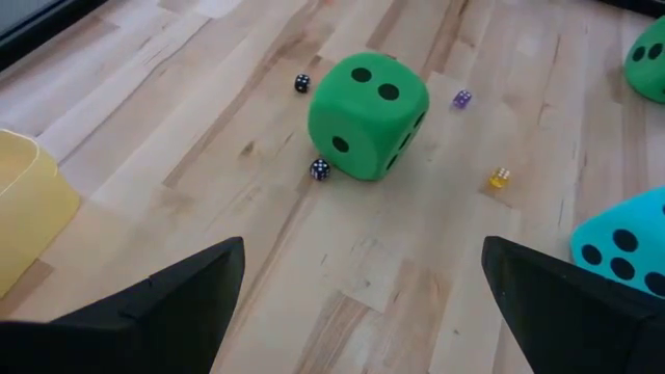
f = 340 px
I want to touch the bright green die at 370,102. How should I move, in my own frame, in centimeters? Reply in plain English. You'd move 1.6 centimetres right, 3.0 centimetres up and 16.9 centimetres forward.
Which side would I find the teal die at 617,244 on relative to my fingers, left or right? Reply in plain English. It's right for the teal die at 617,244.
tcp to the teal die at 617,244 along the approach axis, how far
In centimeters, please. Reply in plain English. It's 12.2 centimetres.
